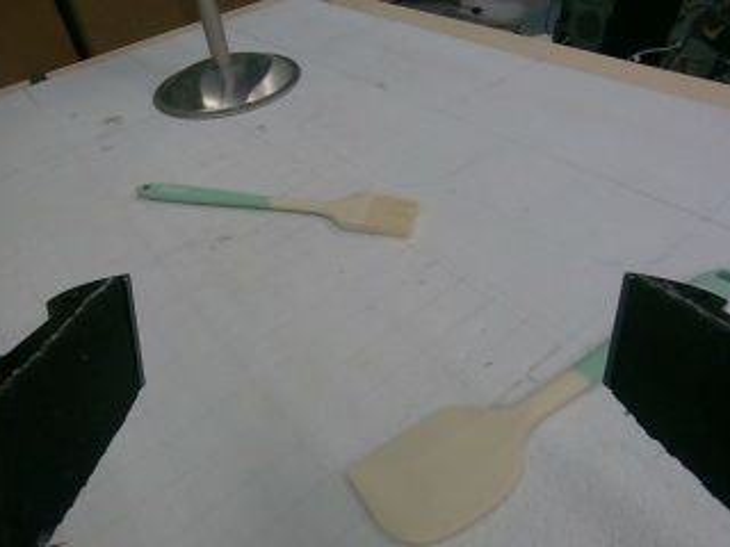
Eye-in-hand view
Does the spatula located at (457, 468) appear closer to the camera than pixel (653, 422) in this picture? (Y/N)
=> N
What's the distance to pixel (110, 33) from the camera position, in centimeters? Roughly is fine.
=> 117 centimeters
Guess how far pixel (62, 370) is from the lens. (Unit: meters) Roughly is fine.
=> 0.06 meters
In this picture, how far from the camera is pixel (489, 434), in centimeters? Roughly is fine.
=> 20 centimeters
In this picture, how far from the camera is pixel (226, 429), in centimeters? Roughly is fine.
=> 21 centimeters
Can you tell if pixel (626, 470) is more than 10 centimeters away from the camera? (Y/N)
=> Y
